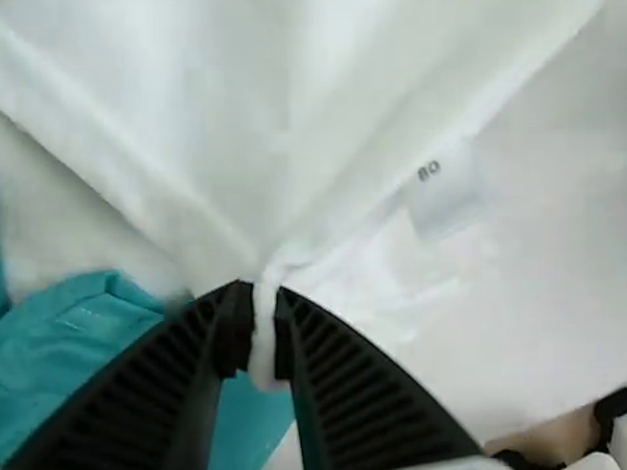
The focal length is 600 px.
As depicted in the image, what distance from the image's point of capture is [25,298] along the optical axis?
19.3cm

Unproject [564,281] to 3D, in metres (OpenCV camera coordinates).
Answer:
(0.088, 0.016, 0.218)

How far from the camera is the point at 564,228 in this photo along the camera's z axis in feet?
0.68

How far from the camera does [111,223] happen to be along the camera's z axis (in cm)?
18.5

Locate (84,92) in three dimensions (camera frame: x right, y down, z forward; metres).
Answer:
(-0.061, -0.038, 0.156)

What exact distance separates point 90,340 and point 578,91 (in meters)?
0.17

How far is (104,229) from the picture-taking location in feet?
0.61

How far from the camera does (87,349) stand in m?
0.20

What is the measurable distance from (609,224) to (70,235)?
0.18 m

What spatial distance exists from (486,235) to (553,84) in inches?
2.07

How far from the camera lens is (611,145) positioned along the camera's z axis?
0.628 ft

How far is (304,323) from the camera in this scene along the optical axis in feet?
0.38

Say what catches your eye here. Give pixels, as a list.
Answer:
- small sewn label [441,182]
- white shirt [290,32]

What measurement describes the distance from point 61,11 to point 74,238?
0.07 metres

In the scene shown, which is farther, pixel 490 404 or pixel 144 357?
pixel 490 404

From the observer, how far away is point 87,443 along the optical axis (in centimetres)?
8.3

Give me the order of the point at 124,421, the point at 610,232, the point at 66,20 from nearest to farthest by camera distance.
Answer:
the point at 124,421 < the point at 66,20 < the point at 610,232

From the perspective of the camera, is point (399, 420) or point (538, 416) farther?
point (538, 416)
